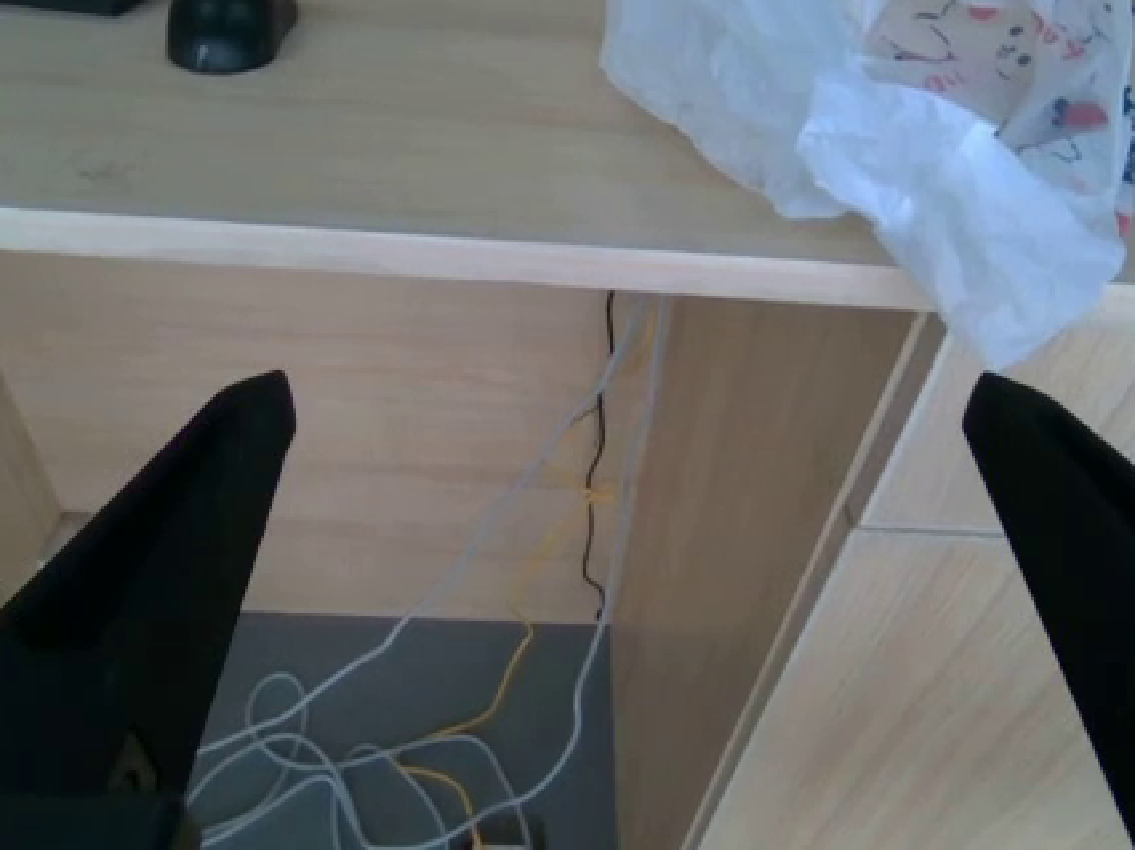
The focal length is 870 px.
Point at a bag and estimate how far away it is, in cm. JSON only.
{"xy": [936, 129], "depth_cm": 26.0}
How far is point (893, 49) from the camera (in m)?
0.489
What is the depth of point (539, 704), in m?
1.167
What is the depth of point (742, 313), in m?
0.628
